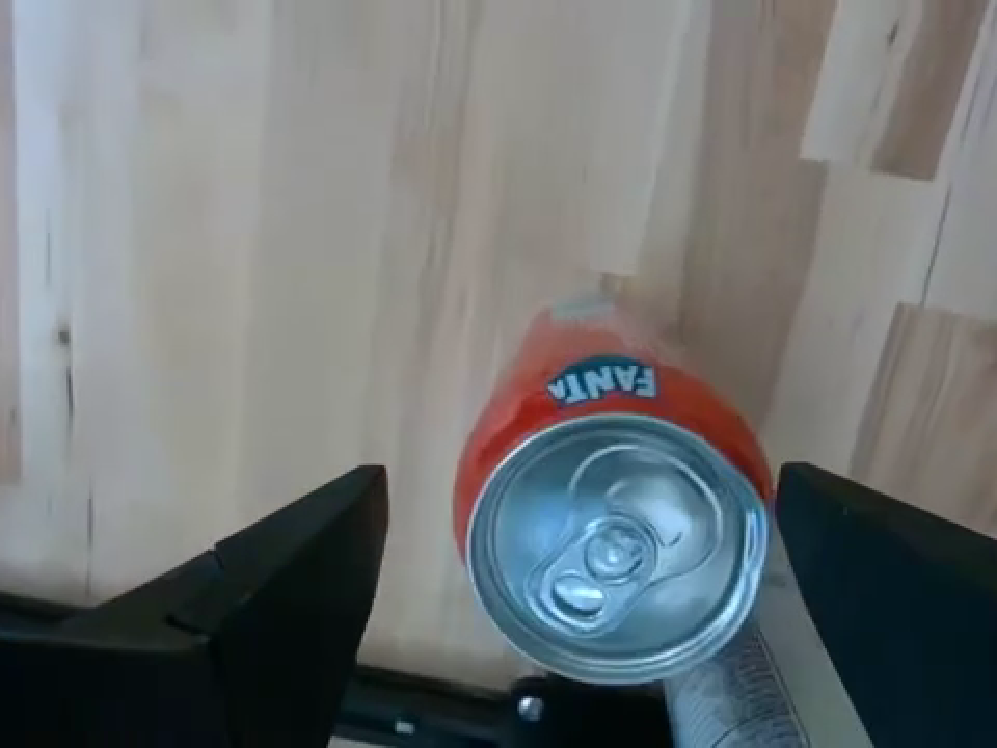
Input: Work out how far left or right the tall can at x=613, y=481 is from the claw. Report lengths in cm.
Output: 0.5 cm right, roughly.
Input: How far is it, along the gripper's heading, from the fingertips to the tall can at x=613, y=481 in cm?
Output: Approximately 0.8 cm.
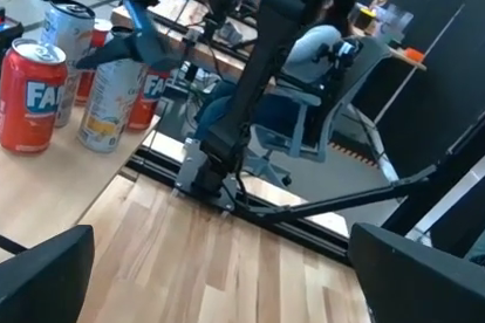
Input: Work out how far left or right the tall can at x=120, y=75 is from the claw. Report lengths in cm.
Output: 9.4 cm left, roughly.
Input: How far is it, along the gripper's heading, from the fingertips to the tall can at x=120, y=75 in cm?
Output: Approximately 36.0 cm.
